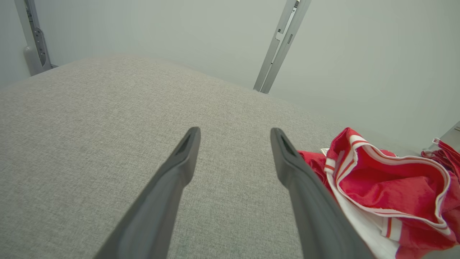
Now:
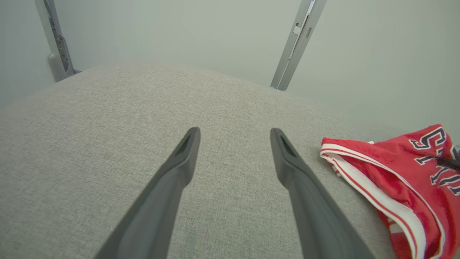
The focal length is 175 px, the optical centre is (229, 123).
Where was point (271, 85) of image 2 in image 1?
[254, 88]
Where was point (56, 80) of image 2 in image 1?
[31, 73]
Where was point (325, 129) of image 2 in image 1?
[298, 129]
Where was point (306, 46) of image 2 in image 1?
[287, 52]
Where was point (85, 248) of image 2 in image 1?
[57, 236]
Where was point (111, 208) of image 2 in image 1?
[85, 198]
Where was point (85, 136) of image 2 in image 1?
[60, 129]
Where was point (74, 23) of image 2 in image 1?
[54, 16]
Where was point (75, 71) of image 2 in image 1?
[52, 66]
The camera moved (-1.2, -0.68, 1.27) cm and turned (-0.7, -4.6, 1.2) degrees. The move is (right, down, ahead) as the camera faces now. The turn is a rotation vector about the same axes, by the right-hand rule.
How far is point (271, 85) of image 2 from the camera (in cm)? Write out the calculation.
In image 1: (254, 88)
Lens distortion: small
Without the rotation = (254, 88) rotated by (0.7, 4.6, -1.2) degrees = (268, 85)
Shift in x = 268 − 271 = -3 px, too small to triangulate
Estimated depth ≈ 77.7 cm
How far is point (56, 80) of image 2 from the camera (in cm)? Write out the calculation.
In image 1: (31, 73)
Lens distortion: too large to triangulate
Estimated depth ≈ 63.3 cm
